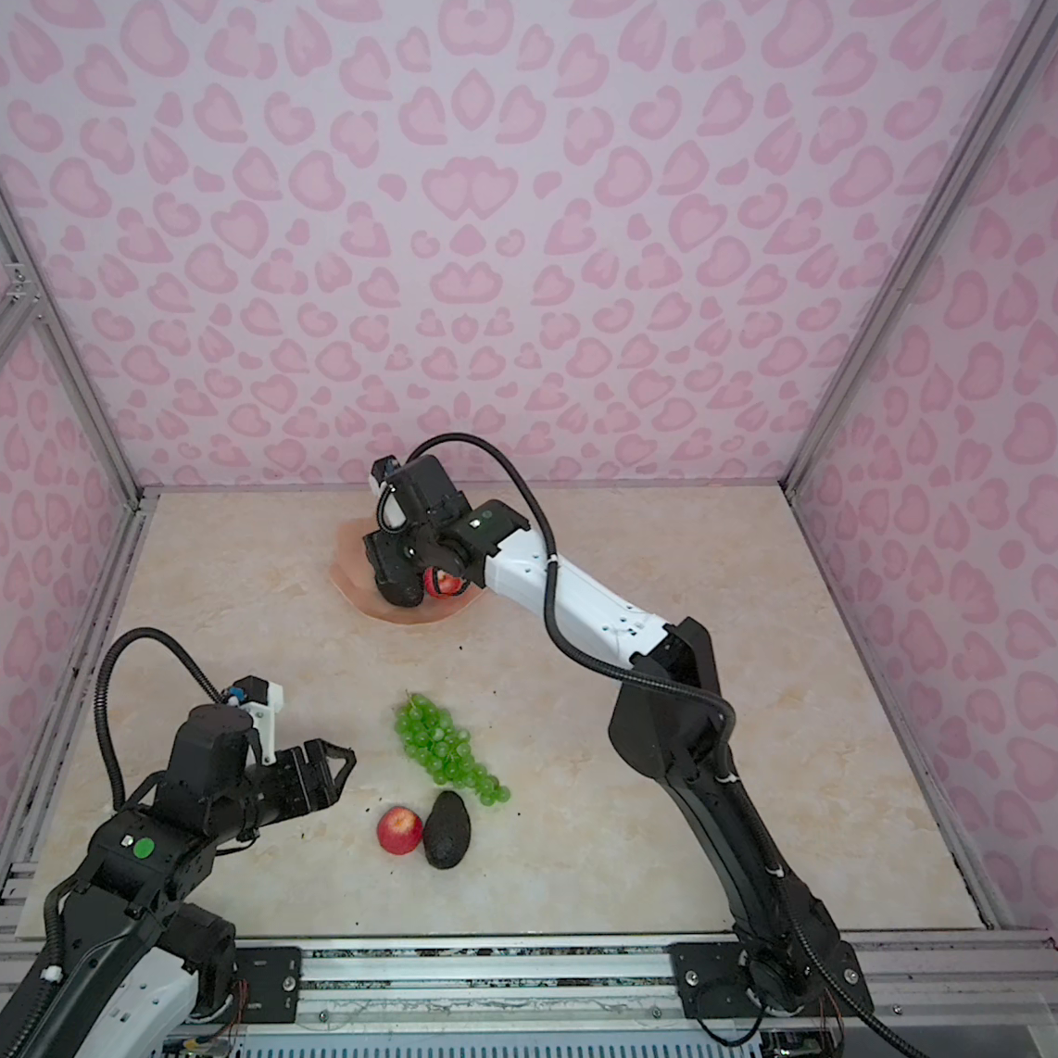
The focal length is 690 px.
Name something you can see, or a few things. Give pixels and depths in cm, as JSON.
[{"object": "dark avocado", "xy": [446, 838], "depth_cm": 80.0}, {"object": "diagonal aluminium frame bar", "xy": [15, 305], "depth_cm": 90.8}, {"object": "green fake grape bunch", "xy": [424, 728], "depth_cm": 90.7}]
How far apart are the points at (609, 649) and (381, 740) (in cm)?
43.4
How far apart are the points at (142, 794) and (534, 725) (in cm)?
52.8
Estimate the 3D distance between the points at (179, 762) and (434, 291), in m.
0.718
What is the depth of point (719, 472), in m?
1.255
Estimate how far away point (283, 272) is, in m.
0.974
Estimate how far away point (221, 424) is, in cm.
116.4
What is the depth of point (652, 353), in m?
1.068
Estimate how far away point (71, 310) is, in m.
1.003
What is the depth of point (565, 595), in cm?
63.8
